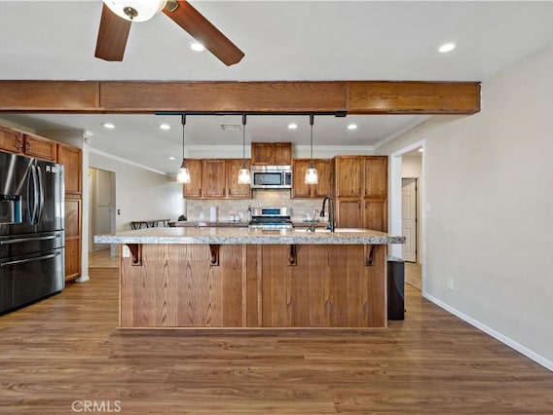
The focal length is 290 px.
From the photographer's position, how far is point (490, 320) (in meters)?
2.85

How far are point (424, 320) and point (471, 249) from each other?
0.90 meters

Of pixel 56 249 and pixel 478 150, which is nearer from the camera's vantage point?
pixel 478 150

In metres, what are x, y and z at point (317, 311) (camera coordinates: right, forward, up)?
(0.41, 2.90, -1.02)

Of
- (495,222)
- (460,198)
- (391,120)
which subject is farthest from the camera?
(391,120)

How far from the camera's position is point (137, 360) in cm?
227

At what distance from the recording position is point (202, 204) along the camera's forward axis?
19.4 ft

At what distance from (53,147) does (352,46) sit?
4.15 meters

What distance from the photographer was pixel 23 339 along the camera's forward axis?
262 cm

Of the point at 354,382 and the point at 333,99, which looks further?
the point at 333,99

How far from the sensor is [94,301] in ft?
12.1

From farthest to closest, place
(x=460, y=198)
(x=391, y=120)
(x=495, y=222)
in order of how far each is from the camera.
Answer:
(x=391, y=120) → (x=460, y=198) → (x=495, y=222)

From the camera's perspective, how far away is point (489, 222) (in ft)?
9.45

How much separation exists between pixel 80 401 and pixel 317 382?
1517mm

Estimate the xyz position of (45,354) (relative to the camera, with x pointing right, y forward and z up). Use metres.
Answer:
(-1.89, 2.36, -1.19)

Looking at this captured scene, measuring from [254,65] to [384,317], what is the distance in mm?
2673

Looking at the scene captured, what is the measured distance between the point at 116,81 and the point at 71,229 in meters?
2.67

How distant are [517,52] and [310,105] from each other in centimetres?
171

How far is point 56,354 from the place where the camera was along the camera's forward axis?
7.76 ft

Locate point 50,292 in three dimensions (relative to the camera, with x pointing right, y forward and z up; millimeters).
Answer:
(-2975, 3813, -1119)

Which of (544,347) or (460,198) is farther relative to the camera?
(460,198)

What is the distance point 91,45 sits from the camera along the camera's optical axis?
7.47 ft

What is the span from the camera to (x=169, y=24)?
2.04 metres
